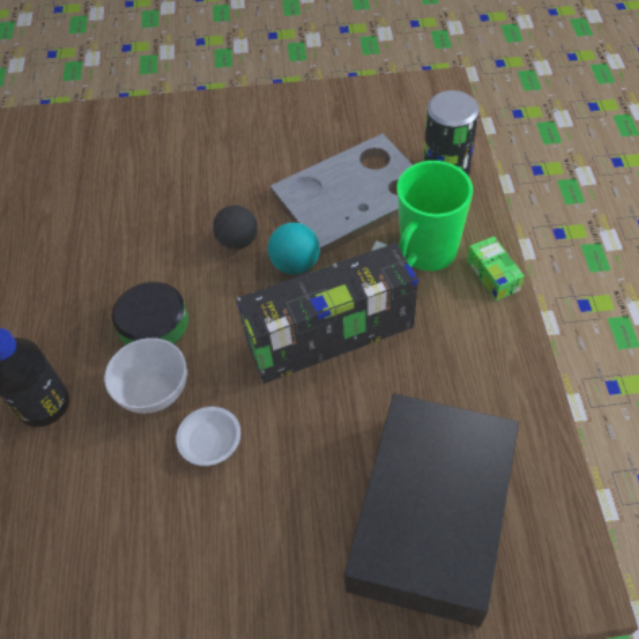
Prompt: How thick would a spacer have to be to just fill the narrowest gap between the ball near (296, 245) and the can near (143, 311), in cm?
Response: 12 cm.

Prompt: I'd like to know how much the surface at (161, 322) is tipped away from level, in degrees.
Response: 1°.

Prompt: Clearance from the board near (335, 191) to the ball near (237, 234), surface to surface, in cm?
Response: 5 cm.

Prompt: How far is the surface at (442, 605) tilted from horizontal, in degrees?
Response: 89°.

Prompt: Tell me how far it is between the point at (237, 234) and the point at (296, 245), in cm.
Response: 9 cm.

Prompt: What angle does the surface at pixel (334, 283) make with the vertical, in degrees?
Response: 90°.

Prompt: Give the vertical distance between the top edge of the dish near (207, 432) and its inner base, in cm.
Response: 1 cm.

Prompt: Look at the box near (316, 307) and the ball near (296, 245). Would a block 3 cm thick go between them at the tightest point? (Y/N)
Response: Y.

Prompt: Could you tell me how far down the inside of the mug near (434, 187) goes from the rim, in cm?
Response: 11 cm.

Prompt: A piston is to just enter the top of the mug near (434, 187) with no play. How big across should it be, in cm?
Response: 8 cm.

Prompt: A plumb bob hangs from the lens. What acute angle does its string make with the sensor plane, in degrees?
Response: 56°.

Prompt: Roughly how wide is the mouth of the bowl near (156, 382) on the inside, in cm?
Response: 8 cm.

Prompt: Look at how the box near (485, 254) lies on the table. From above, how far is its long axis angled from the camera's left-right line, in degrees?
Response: 65°.

